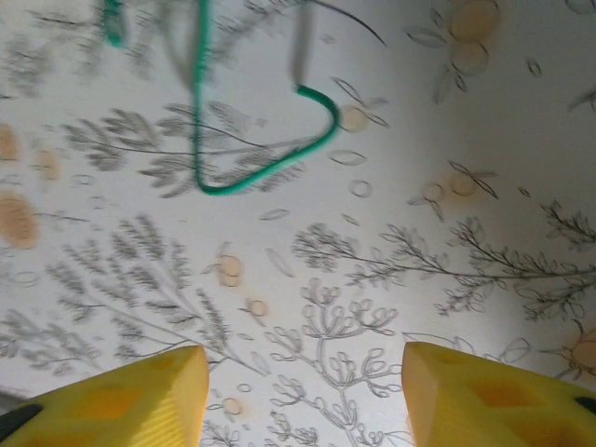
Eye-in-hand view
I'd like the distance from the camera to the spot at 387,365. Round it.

13 cm

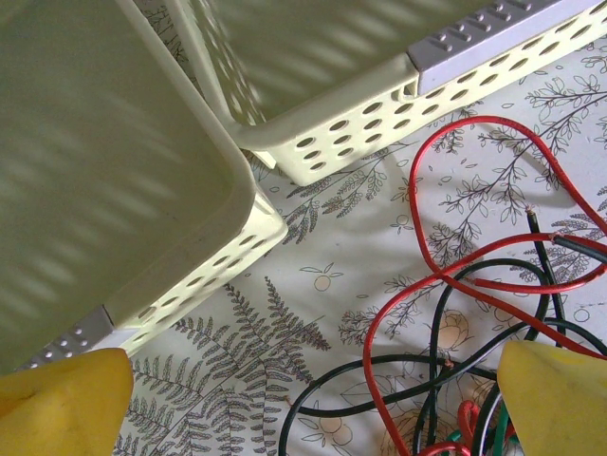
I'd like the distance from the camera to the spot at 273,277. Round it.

20 cm

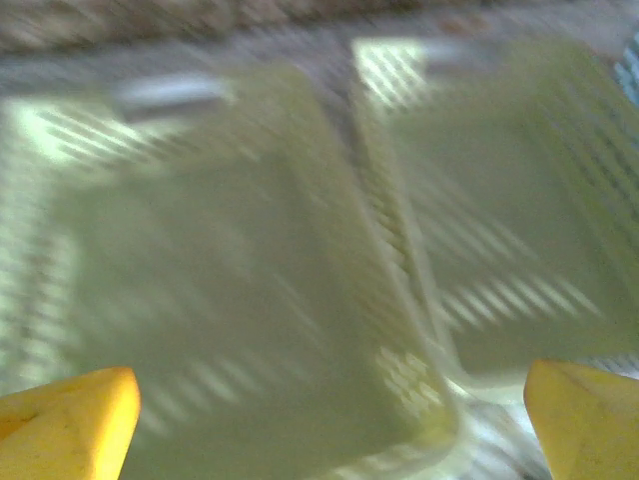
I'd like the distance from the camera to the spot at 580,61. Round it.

34 cm

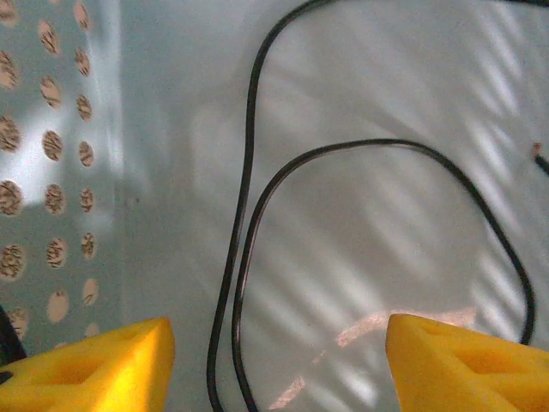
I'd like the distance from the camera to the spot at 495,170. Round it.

14 cm

